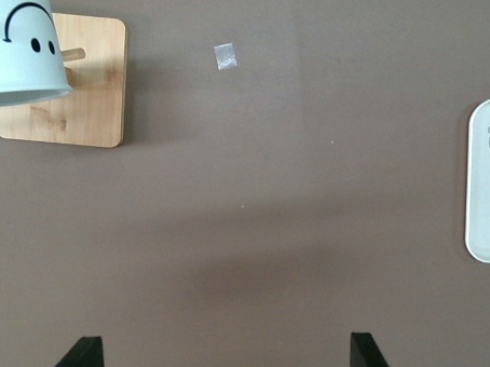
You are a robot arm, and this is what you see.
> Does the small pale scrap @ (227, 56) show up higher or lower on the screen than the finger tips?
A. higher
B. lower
A
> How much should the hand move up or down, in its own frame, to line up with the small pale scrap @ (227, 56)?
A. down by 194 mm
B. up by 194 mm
B
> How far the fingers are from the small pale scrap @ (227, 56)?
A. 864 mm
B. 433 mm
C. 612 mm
B
